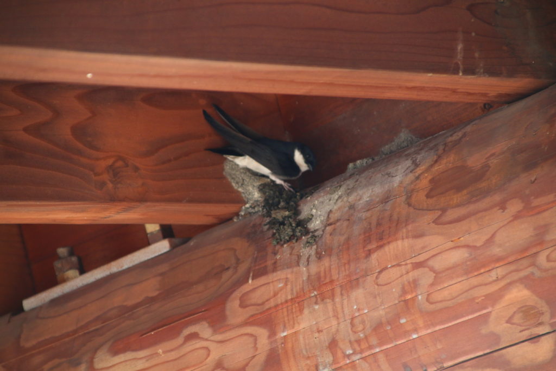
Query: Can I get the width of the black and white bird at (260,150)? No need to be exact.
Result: 0.04 metres, roughly.
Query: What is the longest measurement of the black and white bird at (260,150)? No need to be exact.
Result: It measures roughly 0.14 metres.
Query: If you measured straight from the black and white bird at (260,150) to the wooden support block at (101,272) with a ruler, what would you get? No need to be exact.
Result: Best guess: 0.23 metres.
